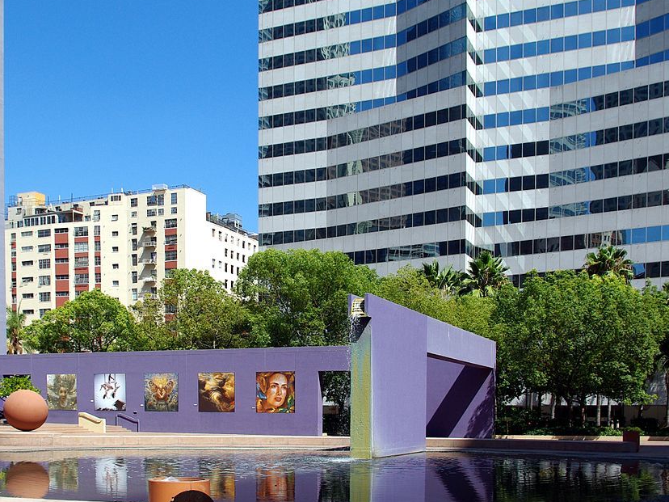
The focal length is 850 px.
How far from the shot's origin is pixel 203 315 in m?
72.9

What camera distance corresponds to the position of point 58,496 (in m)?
17.2

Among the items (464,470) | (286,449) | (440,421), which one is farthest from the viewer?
(440,421)

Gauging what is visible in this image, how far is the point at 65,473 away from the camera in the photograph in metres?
22.5

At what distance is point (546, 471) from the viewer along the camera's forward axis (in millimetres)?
25573

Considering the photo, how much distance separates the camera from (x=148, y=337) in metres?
75.1

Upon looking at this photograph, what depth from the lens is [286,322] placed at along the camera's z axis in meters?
66.4

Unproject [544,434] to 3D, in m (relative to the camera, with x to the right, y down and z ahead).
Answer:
(11.28, 9.89, 47.10)

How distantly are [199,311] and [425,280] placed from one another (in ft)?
70.0

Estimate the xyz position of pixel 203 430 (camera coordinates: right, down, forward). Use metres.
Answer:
(-6.84, 9.32, 44.15)

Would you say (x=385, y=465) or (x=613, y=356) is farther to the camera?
(x=613, y=356)

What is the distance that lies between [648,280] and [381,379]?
188ft

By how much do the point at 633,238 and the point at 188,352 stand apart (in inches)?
1984

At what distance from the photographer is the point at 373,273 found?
244ft

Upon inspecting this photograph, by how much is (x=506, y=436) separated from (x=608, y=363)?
7.22 meters

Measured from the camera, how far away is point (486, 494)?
19.3 m

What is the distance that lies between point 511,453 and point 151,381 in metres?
21.0

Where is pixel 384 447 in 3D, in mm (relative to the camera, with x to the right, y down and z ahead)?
(1662, 6549, 28784)

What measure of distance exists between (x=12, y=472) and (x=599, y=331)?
33.4 m

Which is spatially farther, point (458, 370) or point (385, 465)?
point (458, 370)

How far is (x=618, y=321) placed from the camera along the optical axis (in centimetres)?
4641

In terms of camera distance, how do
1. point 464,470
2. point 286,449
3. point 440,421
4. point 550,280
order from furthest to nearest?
point 550,280 → point 440,421 → point 286,449 → point 464,470

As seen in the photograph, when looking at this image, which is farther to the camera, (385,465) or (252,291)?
(252,291)
